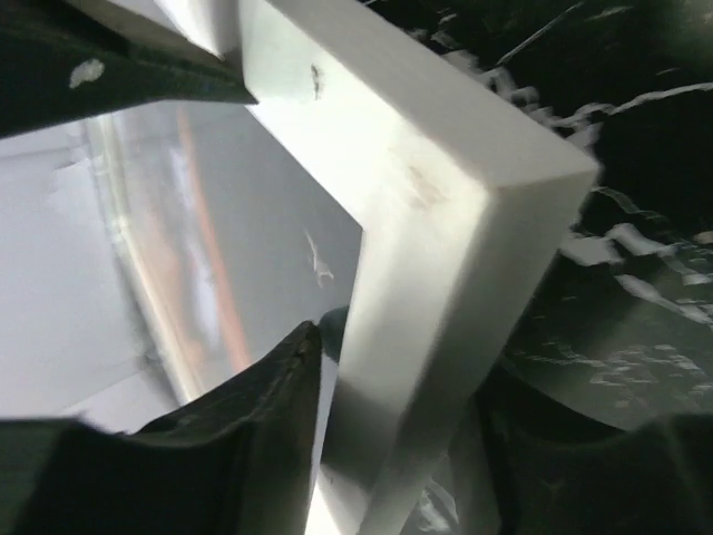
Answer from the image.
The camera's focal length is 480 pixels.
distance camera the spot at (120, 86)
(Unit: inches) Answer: Close to 3.2in.
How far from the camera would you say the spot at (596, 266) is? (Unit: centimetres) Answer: Looks like 16.0cm.
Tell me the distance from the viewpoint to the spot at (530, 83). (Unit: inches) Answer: It's about 6.1in away.
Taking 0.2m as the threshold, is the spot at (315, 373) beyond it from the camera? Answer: no
